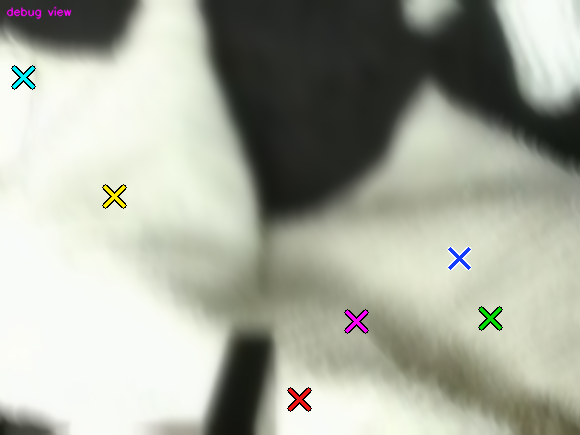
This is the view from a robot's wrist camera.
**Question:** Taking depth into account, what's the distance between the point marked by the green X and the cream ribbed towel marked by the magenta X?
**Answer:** About 3.6 centimeters apart.

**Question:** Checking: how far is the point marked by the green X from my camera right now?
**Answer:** Around 26.2 centimeters.

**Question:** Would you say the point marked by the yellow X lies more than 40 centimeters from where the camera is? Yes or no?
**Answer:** no

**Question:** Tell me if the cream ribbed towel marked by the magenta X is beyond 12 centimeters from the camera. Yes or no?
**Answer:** yes

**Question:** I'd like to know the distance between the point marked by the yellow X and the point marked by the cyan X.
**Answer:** About 5.4 centimeters.

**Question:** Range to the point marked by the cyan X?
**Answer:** Around 27.5 centimeters.

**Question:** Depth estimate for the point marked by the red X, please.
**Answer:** It's roughly 23.5 centimeters from the lens.

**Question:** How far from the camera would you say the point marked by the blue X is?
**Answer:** 25.8 centimeters.

